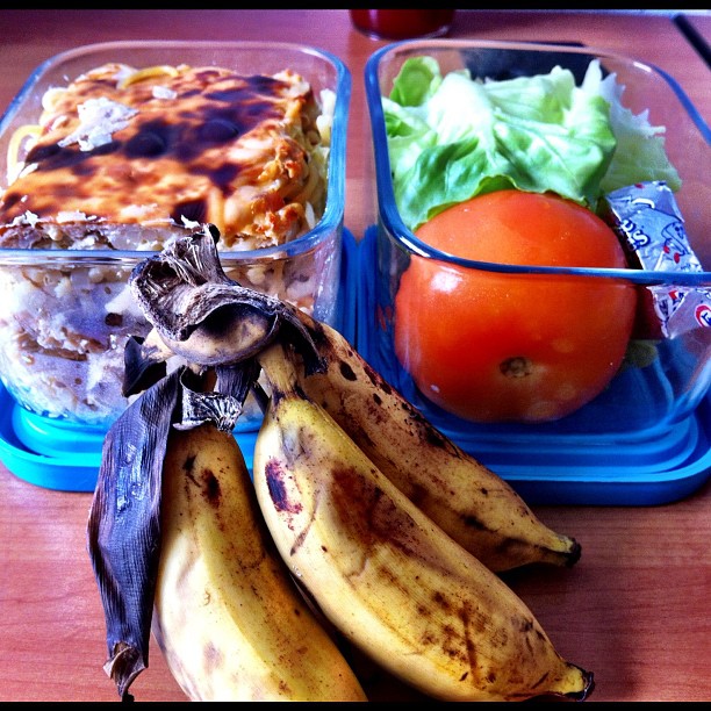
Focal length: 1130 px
1. Report the depth value at the ripe banana with brown spot at pixel (393, 562). Use centimetres.
approx. 30.9 centimetres
2. Report the depth value at the red tomato at pixel (515, 314). Use centimetres.
approx. 38.9 centimetres
3. Report the depth value at the dried brown banana leaf at pixel (131, 526). Use centimetres.
approx. 30.6 centimetres
